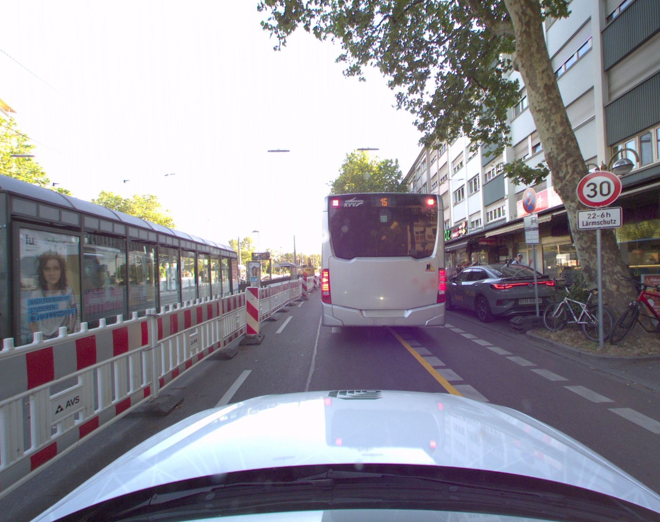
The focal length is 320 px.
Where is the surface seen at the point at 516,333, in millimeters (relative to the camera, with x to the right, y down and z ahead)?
(4279, 1642, 7046)

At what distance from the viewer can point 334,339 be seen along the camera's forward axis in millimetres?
6139

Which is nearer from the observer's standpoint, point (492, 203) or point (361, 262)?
point (361, 262)

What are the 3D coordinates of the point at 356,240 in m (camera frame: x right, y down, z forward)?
(0.54, -0.39, 6.36)

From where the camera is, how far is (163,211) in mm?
69155

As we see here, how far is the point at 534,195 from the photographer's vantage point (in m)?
7.03

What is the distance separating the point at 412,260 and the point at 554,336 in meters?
3.20

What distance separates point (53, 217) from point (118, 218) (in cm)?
199

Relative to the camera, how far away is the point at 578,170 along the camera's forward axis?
18.2 feet

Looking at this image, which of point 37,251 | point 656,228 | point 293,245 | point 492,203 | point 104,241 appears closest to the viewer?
point 37,251

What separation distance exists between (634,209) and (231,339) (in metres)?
13.7

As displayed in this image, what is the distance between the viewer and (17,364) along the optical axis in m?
4.92

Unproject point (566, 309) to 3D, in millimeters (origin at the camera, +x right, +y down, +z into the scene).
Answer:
(4852, 981, 6247)

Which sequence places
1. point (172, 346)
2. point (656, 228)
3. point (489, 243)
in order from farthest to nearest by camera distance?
point (489, 243), point (656, 228), point (172, 346)

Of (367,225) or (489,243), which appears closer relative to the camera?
(367,225)

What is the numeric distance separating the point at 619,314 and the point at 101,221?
10117 mm

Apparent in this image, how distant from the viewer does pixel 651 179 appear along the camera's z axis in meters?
7.95

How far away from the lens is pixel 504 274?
8283 mm

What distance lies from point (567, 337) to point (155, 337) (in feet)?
22.7

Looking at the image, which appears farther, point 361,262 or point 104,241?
point 104,241

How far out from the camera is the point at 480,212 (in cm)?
2391

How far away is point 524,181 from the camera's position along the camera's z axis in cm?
686

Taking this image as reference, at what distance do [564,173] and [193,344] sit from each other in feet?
23.2
